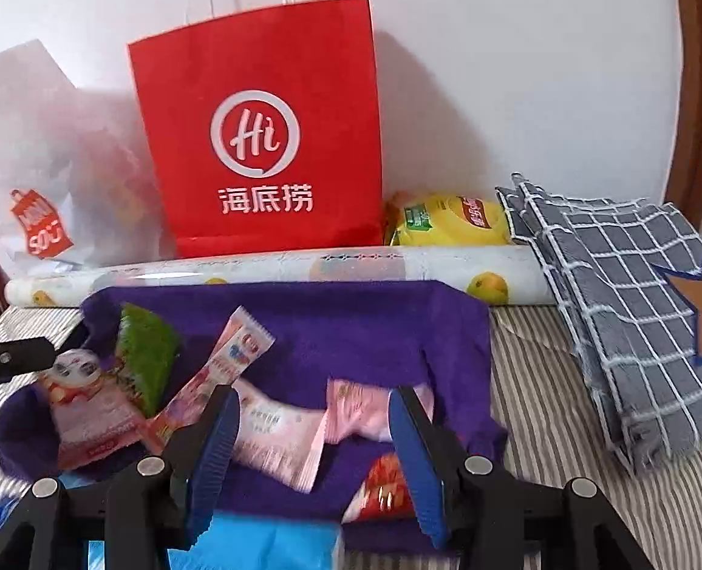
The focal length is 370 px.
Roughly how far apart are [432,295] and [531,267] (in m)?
0.106

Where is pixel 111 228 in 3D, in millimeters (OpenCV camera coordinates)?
(-259, -65, 344)

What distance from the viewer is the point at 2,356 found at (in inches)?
4.72

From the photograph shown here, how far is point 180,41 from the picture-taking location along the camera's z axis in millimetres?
252

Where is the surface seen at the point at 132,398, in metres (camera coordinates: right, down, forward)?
(-0.155, 0.081, 0.226)

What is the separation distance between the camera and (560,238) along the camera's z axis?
0.909ft

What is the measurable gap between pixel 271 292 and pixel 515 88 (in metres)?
0.358

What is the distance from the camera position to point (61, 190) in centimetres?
29.4

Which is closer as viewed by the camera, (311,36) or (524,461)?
(524,461)

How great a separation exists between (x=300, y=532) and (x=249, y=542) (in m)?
0.021

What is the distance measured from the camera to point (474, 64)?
1.154 feet

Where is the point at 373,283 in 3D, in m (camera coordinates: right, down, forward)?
(0.018, -0.002, 0.312)

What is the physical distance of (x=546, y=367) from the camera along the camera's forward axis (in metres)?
0.270

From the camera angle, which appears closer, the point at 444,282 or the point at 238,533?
the point at 238,533

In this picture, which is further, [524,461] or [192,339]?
[192,339]

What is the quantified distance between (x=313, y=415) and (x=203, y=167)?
9.89 inches

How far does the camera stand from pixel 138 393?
0.226 m

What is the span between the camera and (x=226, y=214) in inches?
14.01

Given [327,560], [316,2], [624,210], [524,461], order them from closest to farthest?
[327,560]
[524,461]
[316,2]
[624,210]

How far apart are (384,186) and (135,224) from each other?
0.296m

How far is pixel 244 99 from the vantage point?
0.287 meters

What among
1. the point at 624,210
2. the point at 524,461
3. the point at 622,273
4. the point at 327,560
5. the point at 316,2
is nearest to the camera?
the point at 327,560

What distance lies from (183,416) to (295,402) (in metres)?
0.078
